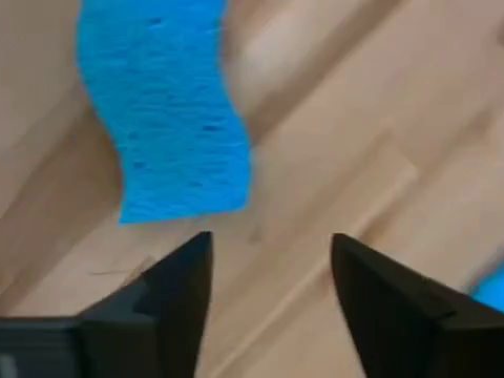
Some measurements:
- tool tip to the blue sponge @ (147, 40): 113mm
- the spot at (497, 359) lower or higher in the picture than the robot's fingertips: lower
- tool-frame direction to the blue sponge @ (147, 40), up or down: up
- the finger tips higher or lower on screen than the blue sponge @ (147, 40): lower
